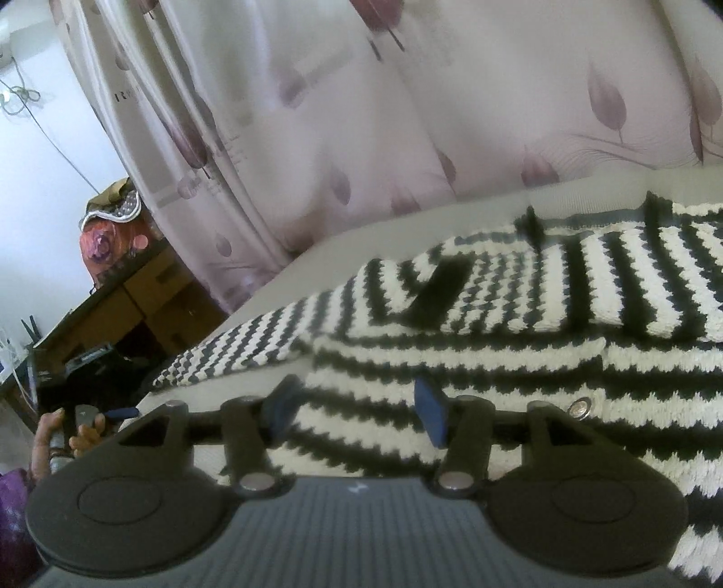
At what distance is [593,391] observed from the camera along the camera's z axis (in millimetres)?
147

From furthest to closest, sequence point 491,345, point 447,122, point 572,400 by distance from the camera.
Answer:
point 447,122, point 491,345, point 572,400

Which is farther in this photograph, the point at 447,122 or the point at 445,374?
the point at 447,122

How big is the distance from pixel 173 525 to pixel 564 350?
0.688ft

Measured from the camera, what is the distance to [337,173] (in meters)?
0.638

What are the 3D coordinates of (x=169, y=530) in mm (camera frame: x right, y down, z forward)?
(-31, 37, 39)

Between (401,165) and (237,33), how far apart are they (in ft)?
1.435

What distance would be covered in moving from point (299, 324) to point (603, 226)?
36.8cm

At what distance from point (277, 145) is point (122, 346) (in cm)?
82.7

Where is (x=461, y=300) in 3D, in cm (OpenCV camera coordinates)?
(8.5, -0.2, 27.9)

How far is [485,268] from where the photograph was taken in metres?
0.303

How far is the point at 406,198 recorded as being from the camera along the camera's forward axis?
58.9 cm

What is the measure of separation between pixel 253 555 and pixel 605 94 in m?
0.517

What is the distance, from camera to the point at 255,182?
66.8cm

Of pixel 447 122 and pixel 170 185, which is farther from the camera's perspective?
pixel 170 185

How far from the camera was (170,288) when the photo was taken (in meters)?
0.967

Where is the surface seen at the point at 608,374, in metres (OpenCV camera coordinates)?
(0.139, 0.040, 0.149)

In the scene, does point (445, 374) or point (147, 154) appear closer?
point (445, 374)

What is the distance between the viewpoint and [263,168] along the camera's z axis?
2.130 ft

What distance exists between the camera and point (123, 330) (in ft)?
2.905

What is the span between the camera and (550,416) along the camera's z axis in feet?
0.248

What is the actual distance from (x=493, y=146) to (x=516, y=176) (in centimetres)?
5.7

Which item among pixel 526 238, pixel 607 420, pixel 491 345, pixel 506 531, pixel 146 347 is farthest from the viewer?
pixel 146 347
